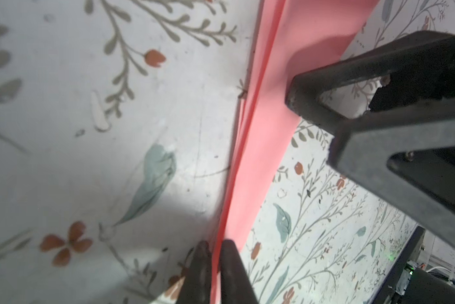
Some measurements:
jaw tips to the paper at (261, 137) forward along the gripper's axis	2.7 cm
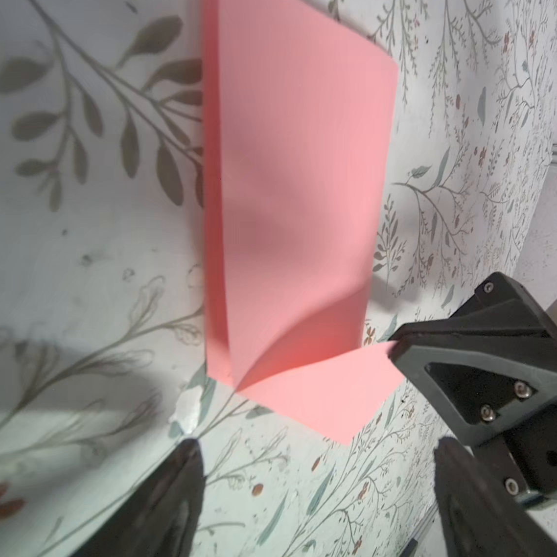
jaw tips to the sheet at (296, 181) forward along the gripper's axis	5.4 cm
